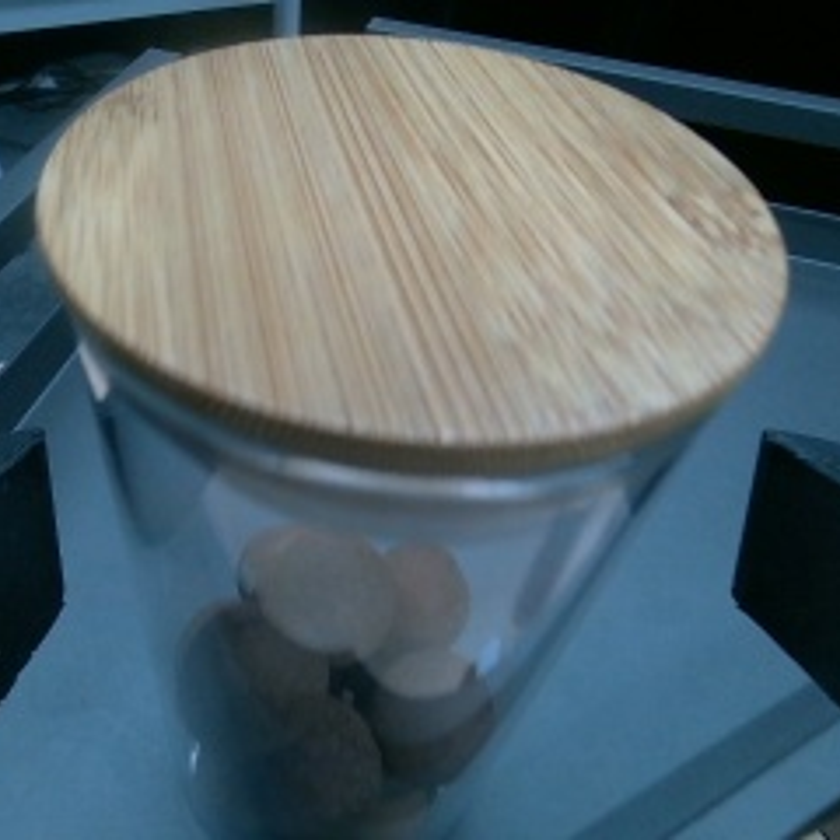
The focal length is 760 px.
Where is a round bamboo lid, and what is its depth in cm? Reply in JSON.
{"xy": [428, 264], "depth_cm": 6.0}
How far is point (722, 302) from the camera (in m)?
0.059
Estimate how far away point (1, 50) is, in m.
1.759
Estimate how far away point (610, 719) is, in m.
0.164
